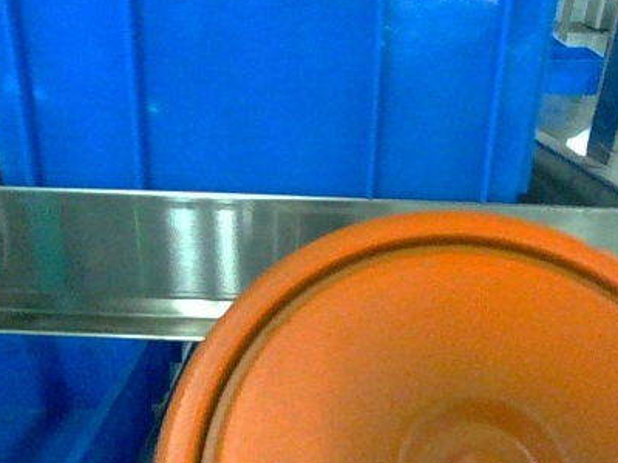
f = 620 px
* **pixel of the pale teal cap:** can't see any pale teal cap
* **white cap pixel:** not in view
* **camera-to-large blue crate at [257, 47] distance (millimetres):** 354
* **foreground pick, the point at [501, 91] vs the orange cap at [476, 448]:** orange cap at [476, 448]
